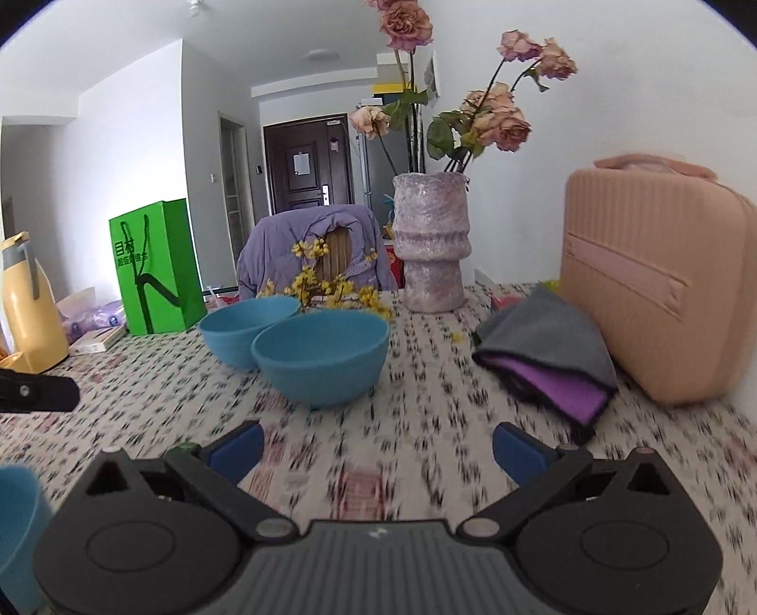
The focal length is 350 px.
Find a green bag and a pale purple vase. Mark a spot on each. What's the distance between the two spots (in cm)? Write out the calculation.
Green bag: pixel (154, 252), depth ≈ 60.3 cm
Pale purple vase: pixel (432, 225), depth ≈ 55.4 cm
Difference in the image plane ≈ 55.3 cm
Depth difference = 60.3 - 55.4 = 4.9 cm
Straight-line distance = √(difference in the image plane² + depth difference²) = √(55.3² + 4.9²) = 55.5 cm
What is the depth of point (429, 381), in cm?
41.4
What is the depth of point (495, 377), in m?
0.396
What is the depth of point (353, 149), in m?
4.457
